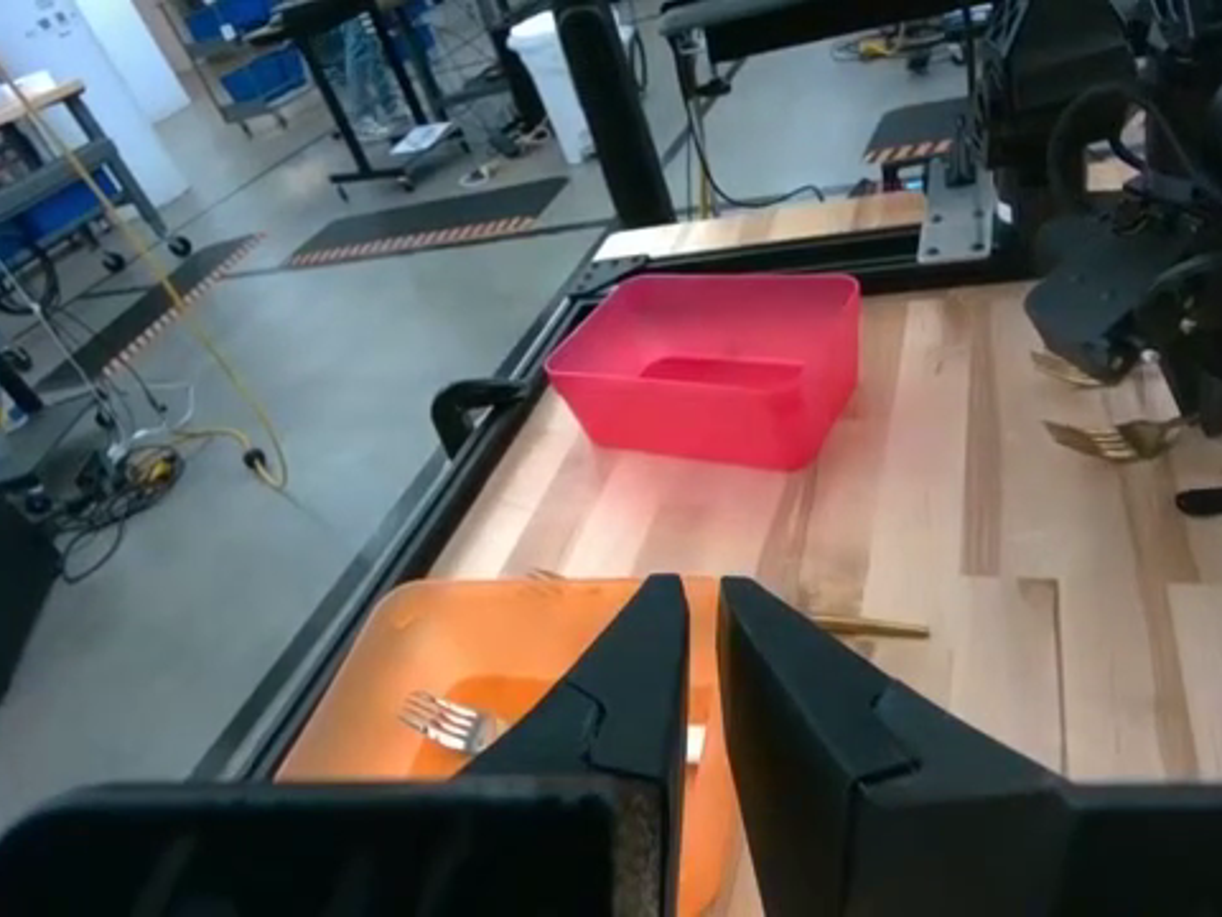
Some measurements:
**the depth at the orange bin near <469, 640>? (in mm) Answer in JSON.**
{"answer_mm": 433}

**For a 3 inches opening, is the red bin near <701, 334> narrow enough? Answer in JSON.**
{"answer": false}

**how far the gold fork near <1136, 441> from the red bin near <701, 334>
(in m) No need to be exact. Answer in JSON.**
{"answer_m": 0.29}

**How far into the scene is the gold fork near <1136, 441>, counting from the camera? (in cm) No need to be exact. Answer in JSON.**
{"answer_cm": 44}

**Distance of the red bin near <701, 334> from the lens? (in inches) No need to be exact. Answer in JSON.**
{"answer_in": 24}

